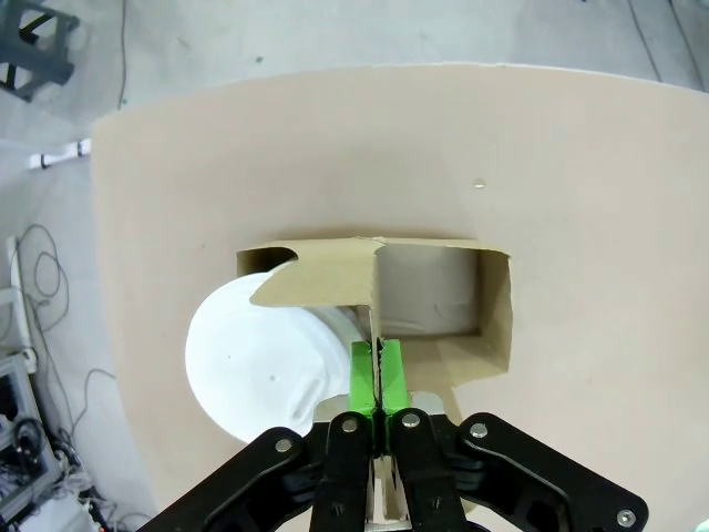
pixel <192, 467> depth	0.385 m
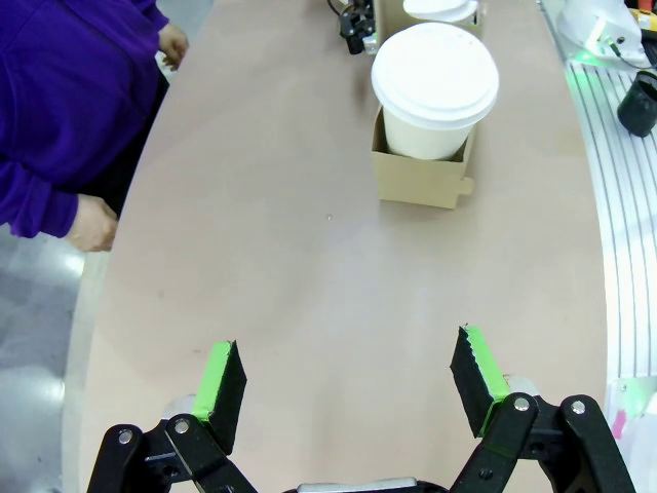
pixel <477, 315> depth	0.338 m
